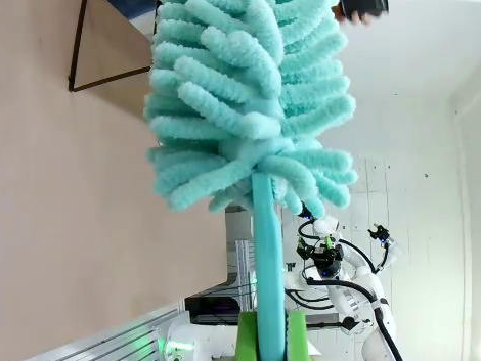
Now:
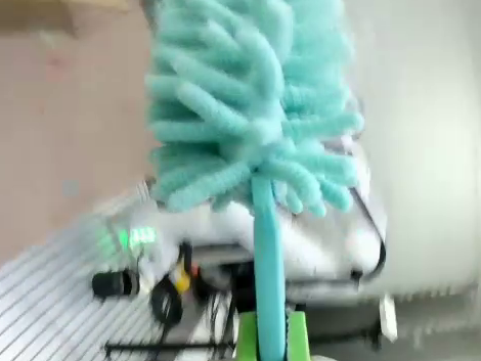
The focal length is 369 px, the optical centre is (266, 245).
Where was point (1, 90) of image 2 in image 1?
[118, 164]
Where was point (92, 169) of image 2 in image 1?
[167, 268]
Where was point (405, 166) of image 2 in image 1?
[396, 321]
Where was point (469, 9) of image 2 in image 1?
[475, 174]
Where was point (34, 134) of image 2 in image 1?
[134, 218]
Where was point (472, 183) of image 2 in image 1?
[458, 341]
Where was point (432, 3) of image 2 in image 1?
[441, 167]
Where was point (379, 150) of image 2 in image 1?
hidden
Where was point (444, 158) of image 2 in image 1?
[434, 315]
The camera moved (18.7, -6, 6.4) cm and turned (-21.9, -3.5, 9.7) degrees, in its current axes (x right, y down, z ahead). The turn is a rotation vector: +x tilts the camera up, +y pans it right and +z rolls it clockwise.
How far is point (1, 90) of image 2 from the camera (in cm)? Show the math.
Same point in image 1: (118, 164)
Lens distortion: too large to triangulate
Estimated depth ~ 48.8 cm
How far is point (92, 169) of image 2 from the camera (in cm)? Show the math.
Same point in image 1: (167, 268)
Lens distortion: too large to triangulate
Estimated depth ~ 73.0 cm
